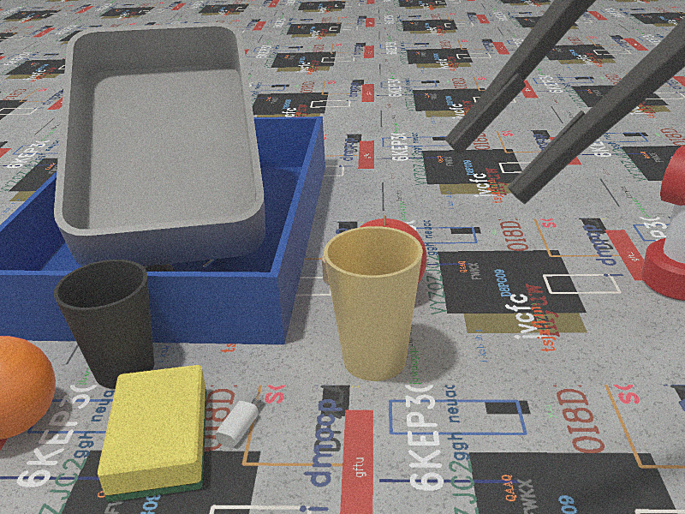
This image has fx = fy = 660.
Q1. Say which is nearer to the lens: the bin located at column 158, row 146 or the sponge located at column 155, row 434.
A1. the sponge

Q2. Given the point at column 365, row 136 and the point at column 359, row 347, return the one farther from the camera.
A2. the point at column 365, row 136

Q3. From this vantage point, how far off is the point at column 309, row 162? I need it in centimeters. Spell it out.
A3. seventy-eight centimetres

Q4. I'm trying to tell which is farther from the camera, the point at column 375, row 267 or the point at column 462, row 467.
A4. the point at column 375, row 267

Q5. How far from the camera would you say the cup located at column 374, row 298 is? I need it in centimeters. Spell it out.
A5. fifty-one centimetres

